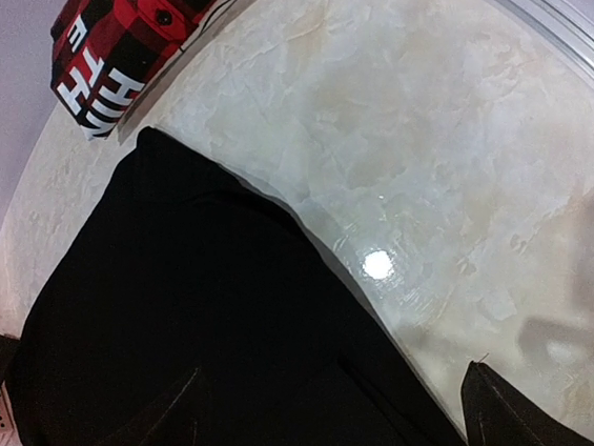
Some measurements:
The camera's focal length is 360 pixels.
Question: Lateral shift needed to align the end effector with the black garment seen at (191, 331) in inches? Round it.
Answer: left: 4

Question: Lateral shift needed to align the end effector with the cloth seen at (136, 5) in inches? Round it.
Answer: left: 6

Question: How far forward until the jaws are level with the black garment seen at (191, 331) in inches? Round it. Number only.
Answer: 4

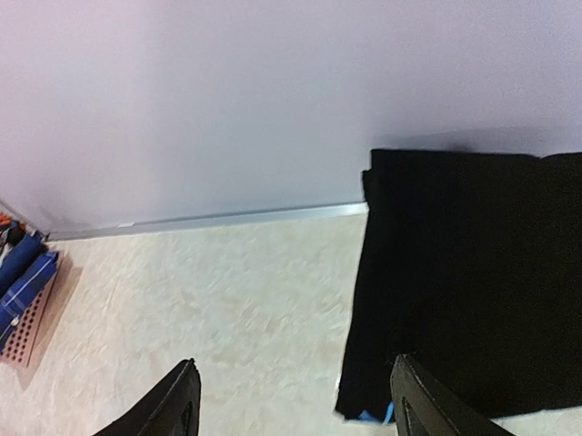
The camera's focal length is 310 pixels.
Question: Lateral shift needed to align the end effector with the black garment seen at (469, 281) in inches? Round it.
Answer: right: 5

Question: How far forward until the jaws are level with the black garment seen at (469, 281) in inches? Round it. Number only.
Answer: 4

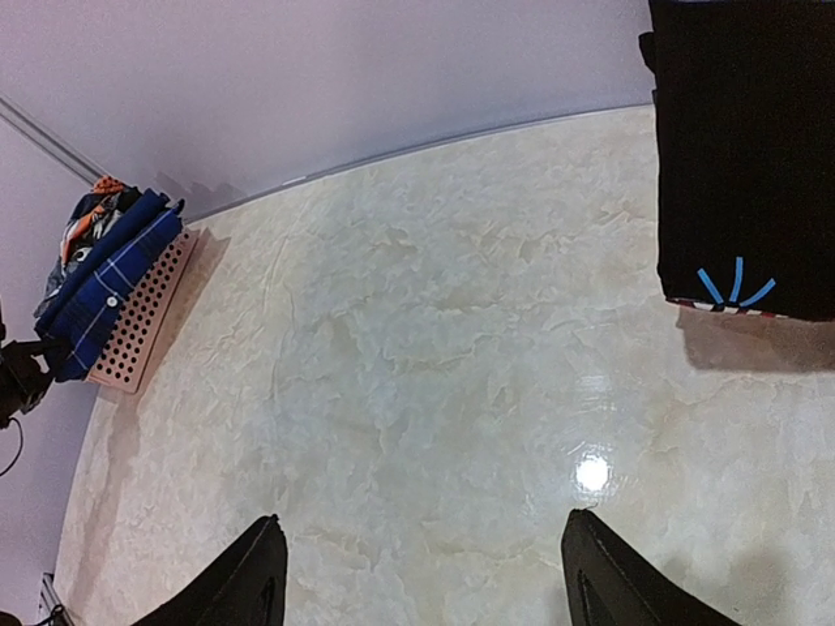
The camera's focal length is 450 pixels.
Question: Lateral shift needed to align the end effector with the black garment seen at (744, 71) in inches? Round it.
Answer: right: 7

Question: How far forward until the jaws are level with the black garment seen at (744, 71) in inches? Round it. Number only.
Answer: 6

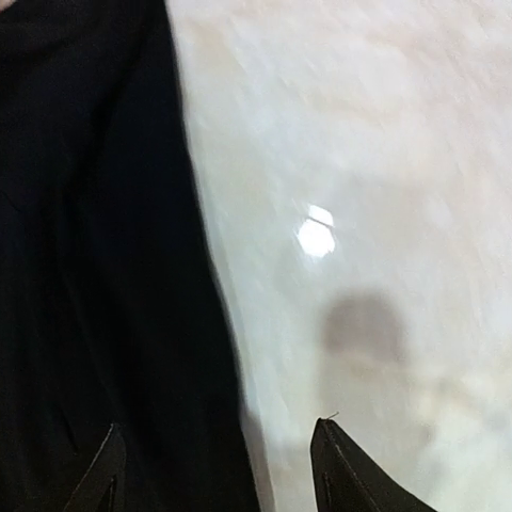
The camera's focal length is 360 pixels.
Question: Lateral shift needed to align the end effector with the black garment seen at (82, 317) in inches? Round it.
Answer: left: 3

Question: How far forward until the jaws are level with the black garment seen at (82, 317) in inches? Round it. Number only.
Answer: 4

